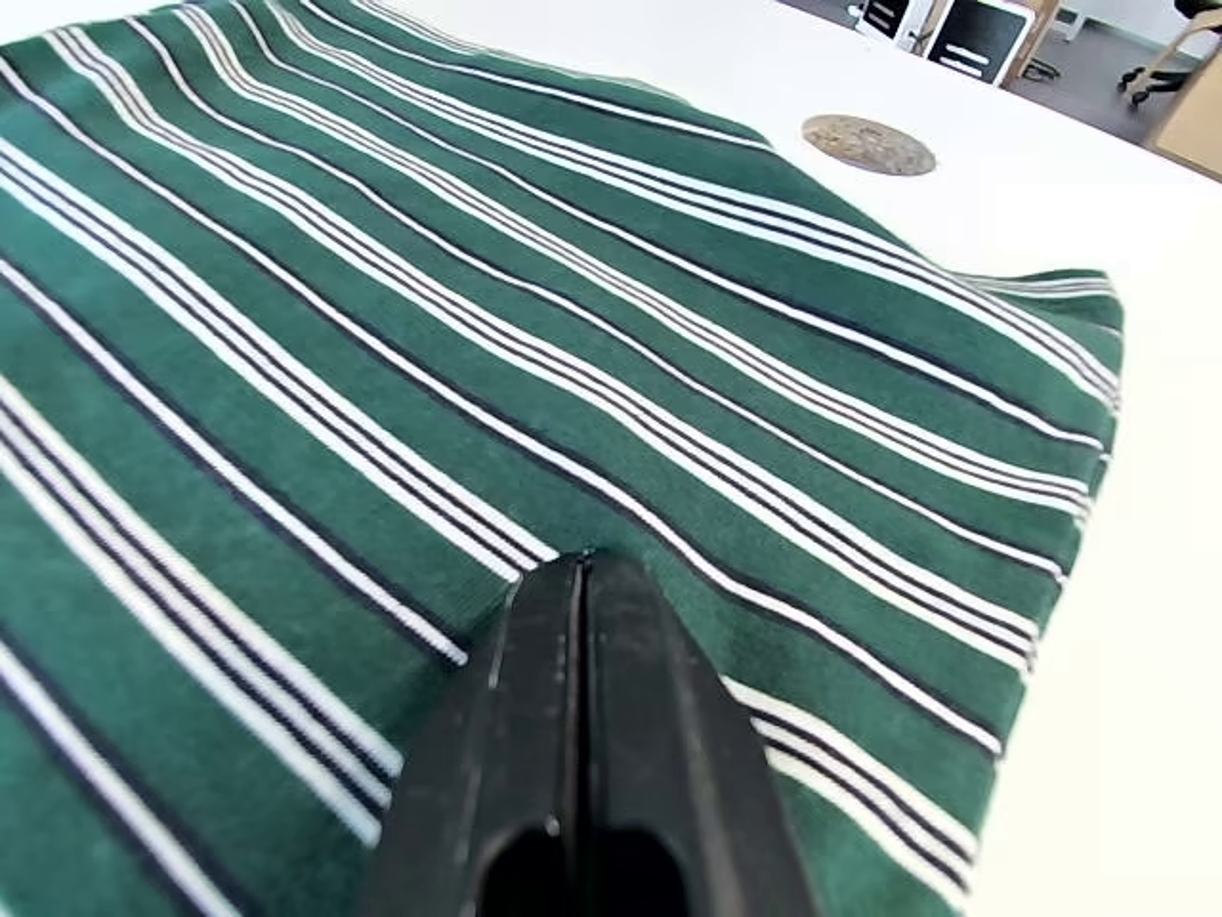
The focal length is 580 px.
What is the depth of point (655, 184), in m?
0.17
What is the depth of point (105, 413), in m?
0.12
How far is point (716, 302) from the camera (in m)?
0.15
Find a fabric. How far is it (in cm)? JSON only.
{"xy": [287, 381], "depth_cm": 11.9}
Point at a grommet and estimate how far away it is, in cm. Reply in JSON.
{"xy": [869, 144], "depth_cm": 26.6}
